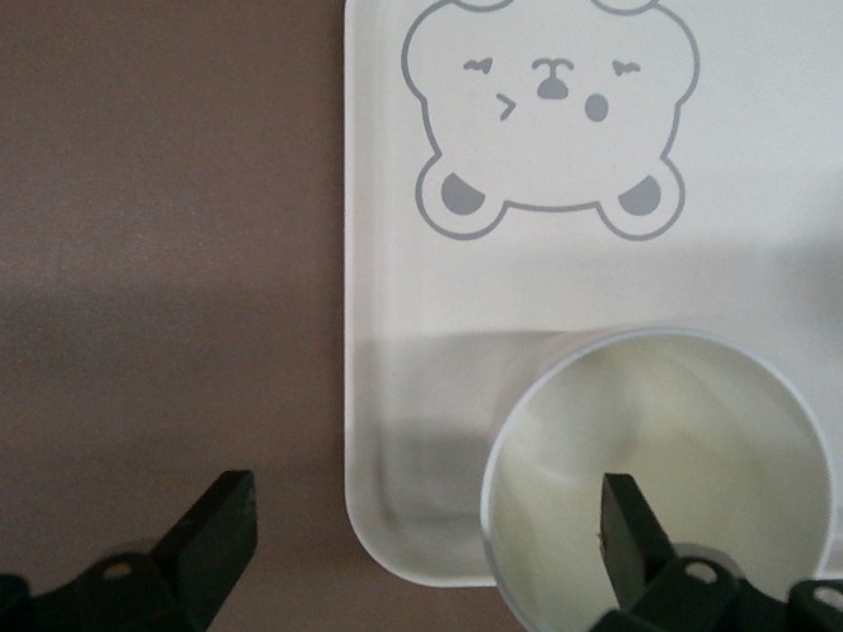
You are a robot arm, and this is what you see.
### Which direction, right or left, do you sweep the cup at x=670, y=406 to get it closer to the gripper, as the camera sees it?
left

### Would shoving the cup at x=670, y=406 leftward bring it closer to the middle of the picture?
yes

### Which way should a virtual pan shift the view, right or left, so that the tray at x=617, y=123 drifts toward the centre?
right

